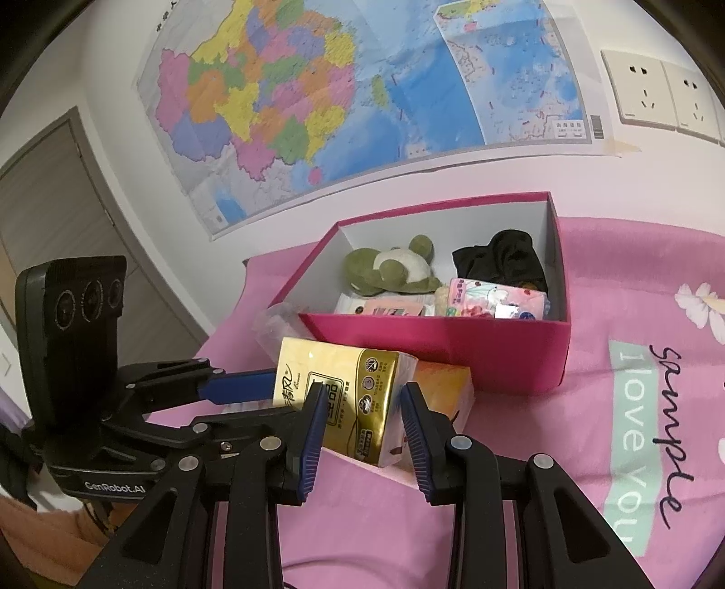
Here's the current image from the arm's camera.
The distance between the lens and the spot at pixel x=563, y=279 is 6.2 inches.
Depth-wise, of the spot at pixel x=311, y=499 and the spot at pixel x=379, y=259, the nearer is the spot at pixel x=311, y=499.
The vector from the spot at pixel x=311, y=499 to the spot at pixel x=386, y=363 has a length of 6.8 inches.
A string stretched from the spot at pixel x=347, y=306 to the spot at pixel x=563, y=279 would measure 9.5 inches.
